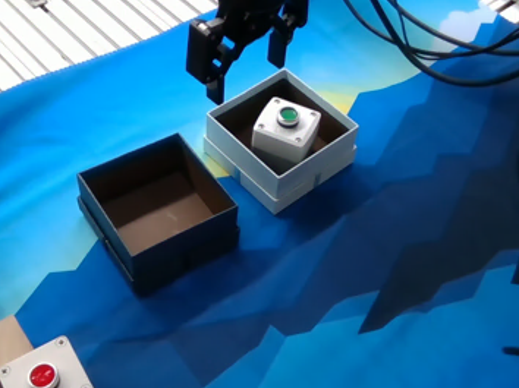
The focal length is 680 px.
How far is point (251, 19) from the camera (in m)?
0.658
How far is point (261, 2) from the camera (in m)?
0.626
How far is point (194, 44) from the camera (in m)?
0.656
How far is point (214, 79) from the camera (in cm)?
69.4
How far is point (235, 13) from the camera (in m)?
0.645
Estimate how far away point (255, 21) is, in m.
0.659
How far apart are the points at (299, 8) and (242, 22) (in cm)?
8.3
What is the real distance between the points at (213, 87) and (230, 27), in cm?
7.0
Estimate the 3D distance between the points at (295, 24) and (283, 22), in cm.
3.7
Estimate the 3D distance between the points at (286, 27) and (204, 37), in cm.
11.0
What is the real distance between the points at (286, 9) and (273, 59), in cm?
5.8
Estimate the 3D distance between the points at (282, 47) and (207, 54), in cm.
12.0
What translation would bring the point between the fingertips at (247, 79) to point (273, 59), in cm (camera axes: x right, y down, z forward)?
3.0, -2.6, 1.7
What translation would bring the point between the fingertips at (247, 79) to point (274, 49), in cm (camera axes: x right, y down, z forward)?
3.1, -3.5, 0.5
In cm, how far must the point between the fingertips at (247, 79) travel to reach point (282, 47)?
5.1
